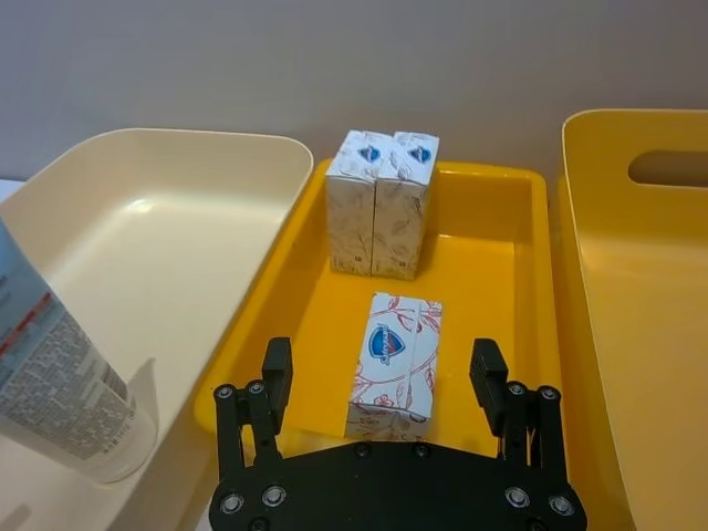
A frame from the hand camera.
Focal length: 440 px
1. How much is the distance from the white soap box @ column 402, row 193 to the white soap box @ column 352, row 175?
Estimated: 0.035 meters.
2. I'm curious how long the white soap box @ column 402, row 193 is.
Somewhere around 0.111 meters.
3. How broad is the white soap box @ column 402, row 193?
Just about 0.036 meters.
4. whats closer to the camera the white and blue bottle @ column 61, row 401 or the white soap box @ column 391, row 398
Looks like the white soap box.
